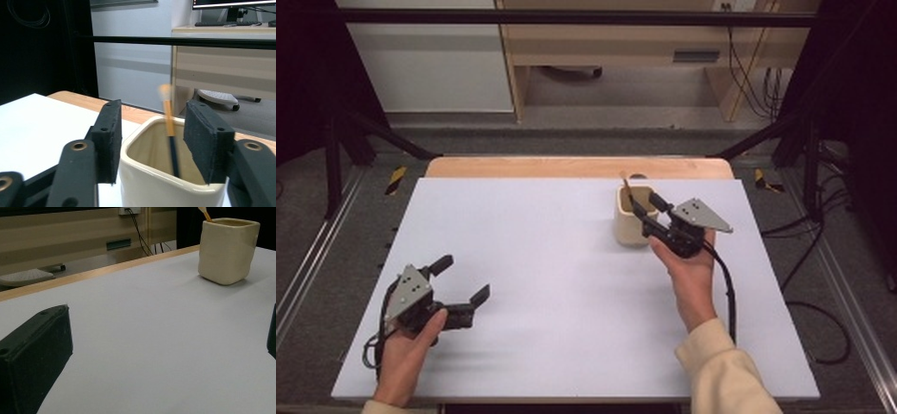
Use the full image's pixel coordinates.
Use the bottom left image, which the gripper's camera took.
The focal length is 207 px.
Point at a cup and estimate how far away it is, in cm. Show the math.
Pixel: (227, 250)
Edge pixels: (200, 246), (253, 255)
Apparent span = sqrt((253 - 200)**2 + (255 - 246)**2) = 54 px
Physical span ~ 9.9 cm
Distance = focal length * physical span / apparent span = 207 * 9.9 / 54 = 38.0 cm
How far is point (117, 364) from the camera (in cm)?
22.2
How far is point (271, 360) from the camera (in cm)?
22.3
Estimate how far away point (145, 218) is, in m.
1.591
